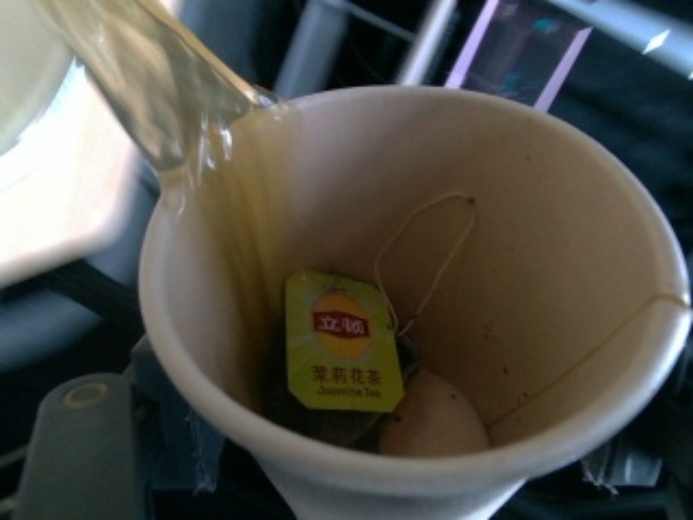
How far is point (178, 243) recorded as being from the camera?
0.074 m

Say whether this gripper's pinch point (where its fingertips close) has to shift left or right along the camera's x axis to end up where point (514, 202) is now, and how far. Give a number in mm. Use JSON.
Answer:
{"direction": "right", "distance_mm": 26}

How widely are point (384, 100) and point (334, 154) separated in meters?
0.015

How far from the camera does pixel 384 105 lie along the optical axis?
3.66 inches

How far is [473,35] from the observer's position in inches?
68.55

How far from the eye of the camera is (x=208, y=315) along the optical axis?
8.4 cm

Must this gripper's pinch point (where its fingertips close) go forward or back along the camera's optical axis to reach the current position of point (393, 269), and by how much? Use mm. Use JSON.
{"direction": "forward", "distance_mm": 22}

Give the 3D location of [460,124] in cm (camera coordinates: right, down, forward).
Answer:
(2.2, -2.7, 9.3)

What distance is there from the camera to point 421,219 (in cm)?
11.7

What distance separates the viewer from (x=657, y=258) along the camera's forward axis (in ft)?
0.211

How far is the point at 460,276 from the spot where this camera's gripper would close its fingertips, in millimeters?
24

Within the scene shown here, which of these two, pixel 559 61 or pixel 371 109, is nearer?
pixel 371 109

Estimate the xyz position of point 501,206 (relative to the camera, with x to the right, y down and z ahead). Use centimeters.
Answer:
(3.2, -1.1, 9.7)

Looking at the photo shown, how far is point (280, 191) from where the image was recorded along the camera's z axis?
0.098 m

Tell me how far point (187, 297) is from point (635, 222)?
0.229 ft

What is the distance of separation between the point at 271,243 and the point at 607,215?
0.217 ft

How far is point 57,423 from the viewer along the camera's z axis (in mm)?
61

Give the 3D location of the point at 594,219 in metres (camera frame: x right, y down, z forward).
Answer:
(0.042, -0.007, 0.079)

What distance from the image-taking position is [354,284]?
134mm

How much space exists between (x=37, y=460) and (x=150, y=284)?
0.080ft

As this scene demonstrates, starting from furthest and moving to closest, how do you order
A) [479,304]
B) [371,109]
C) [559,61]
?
1. [559,61]
2. [479,304]
3. [371,109]

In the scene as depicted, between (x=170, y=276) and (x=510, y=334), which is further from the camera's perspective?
(x=510, y=334)

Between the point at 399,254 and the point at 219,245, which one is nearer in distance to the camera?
the point at 219,245

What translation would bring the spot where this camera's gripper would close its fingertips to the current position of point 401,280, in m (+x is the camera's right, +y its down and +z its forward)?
(0.008, -0.001, 0.024)

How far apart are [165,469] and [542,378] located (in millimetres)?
71

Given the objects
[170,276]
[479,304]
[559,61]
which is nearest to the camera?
[170,276]

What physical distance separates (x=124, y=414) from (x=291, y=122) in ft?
0.190
